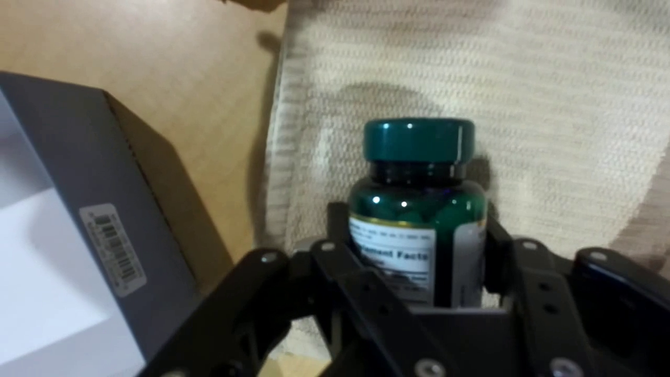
The range from the camera to the point at [269, 268] is 111 millimeters.
The point at [187, 184] and the point at [582, 257] are 156 millimeters apart.
Relative to the camera, the point at [623, 272] sits at a depth of 110 millimeters.
The straight-line distance between the point at [623, 272] and the point at [445, 132] is 65 millimeters.
From where the picture was taken, the point at [633, 68] is about 158 millimeters away.
